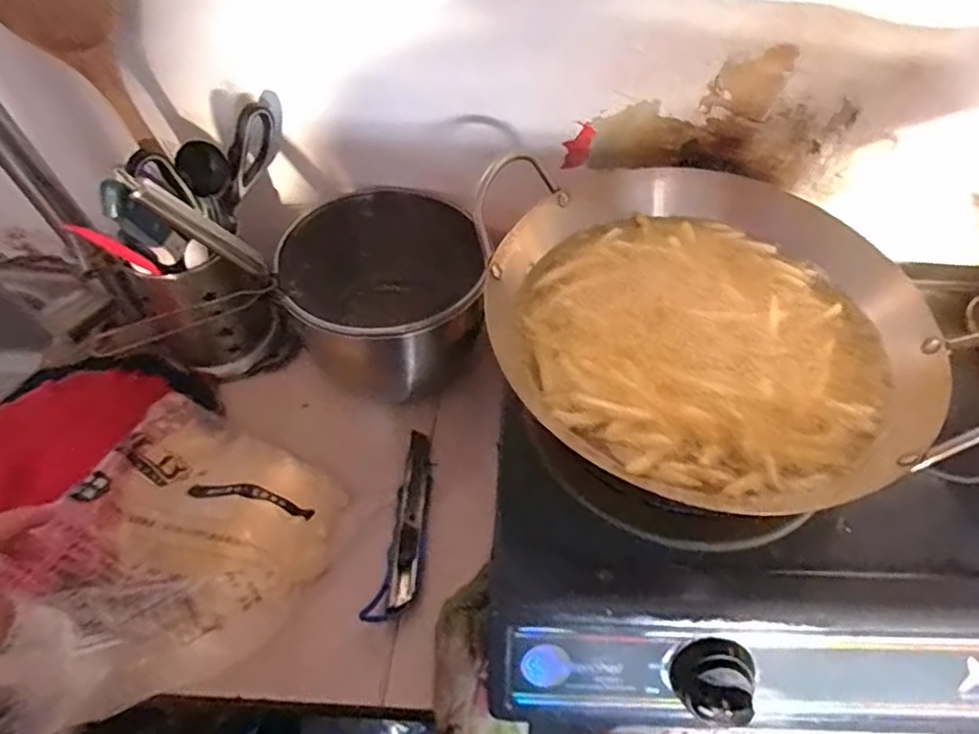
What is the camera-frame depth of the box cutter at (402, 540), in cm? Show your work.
Opposite edges: (424, 433), (370, 624)
Real span across the line of sight ≈ 16.7 cm
Apparent span = √((424 − 370)² + (624 − 433)²) = 198 px
Focal length ≈ 630 px
Distance = focal length × real span / apparent span = 630 × 16.7 / 198 = 53.1 cm
